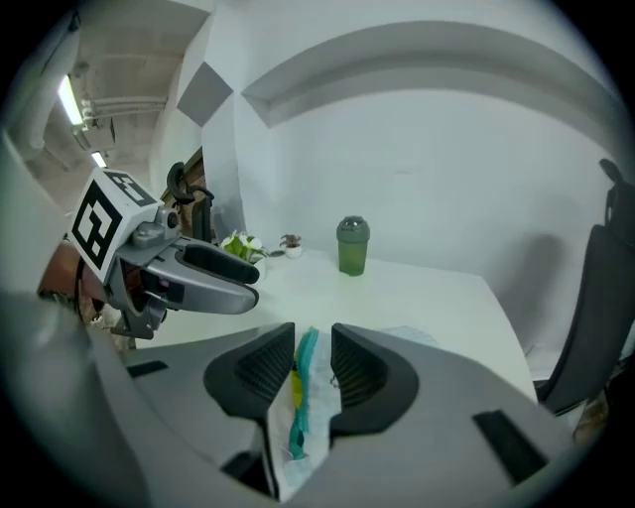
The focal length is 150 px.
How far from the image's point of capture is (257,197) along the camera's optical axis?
645mm

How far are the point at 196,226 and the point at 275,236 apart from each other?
1.237ft

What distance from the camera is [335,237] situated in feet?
2.072

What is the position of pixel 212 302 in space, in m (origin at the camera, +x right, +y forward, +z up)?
(-0.085, 0.106, -0.042)

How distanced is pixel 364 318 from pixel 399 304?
90 millimetres

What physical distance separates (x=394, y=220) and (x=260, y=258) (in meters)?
0.450

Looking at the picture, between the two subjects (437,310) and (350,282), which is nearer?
(437,310)

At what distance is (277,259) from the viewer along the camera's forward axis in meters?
0.543

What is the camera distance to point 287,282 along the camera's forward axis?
1.308ft

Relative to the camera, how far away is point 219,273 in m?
0.162

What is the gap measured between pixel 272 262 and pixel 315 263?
15.5 cm

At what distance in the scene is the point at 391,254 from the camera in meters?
0.529

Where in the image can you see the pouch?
[303, 398]

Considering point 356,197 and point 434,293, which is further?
point 356,197

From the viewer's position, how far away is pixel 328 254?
553 millimetres

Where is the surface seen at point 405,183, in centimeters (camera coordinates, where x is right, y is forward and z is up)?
(29.0, 42.4, 22.2)

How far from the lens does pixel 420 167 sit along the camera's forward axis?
38.0 cm

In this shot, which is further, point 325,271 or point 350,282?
point 325,271
